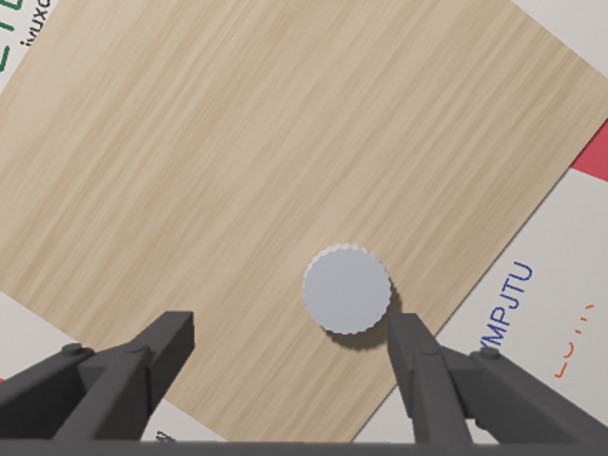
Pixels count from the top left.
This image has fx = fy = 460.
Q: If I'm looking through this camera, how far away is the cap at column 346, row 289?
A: 9.5 in
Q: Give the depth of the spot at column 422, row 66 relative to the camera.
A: 9.3 in
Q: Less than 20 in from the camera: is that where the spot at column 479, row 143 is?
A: Yes
